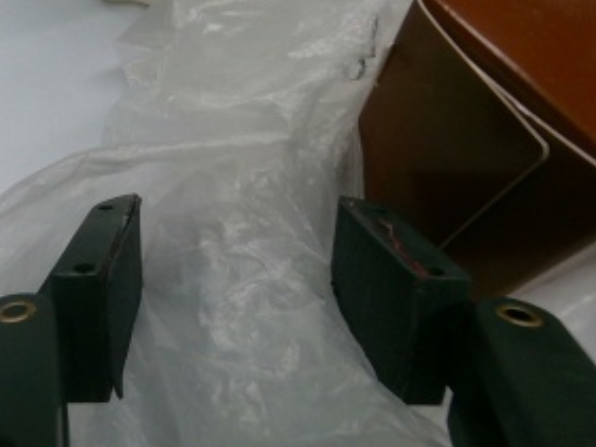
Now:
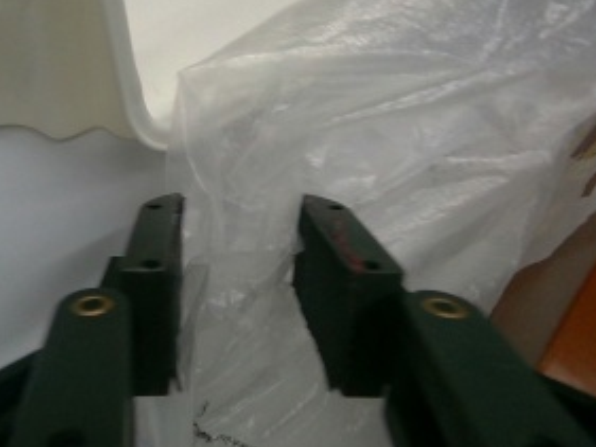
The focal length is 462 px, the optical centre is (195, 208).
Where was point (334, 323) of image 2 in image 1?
on the gripper
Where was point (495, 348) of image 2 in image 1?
on the gripper
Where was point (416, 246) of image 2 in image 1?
hidden
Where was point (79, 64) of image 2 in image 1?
out of view
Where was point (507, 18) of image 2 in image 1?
out of view
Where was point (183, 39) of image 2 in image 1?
out of view
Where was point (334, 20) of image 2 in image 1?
out of view
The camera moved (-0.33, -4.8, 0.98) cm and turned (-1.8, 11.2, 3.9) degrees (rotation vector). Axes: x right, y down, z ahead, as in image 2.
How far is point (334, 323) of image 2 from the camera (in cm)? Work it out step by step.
In image 1: it moves with the camera, so can't triangulate
Depth ≈ 8.2 cm
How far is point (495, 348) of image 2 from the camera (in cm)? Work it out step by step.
In image 1: it moves with the camera, so can't triangulate
Depth ≈ 6.2 cm
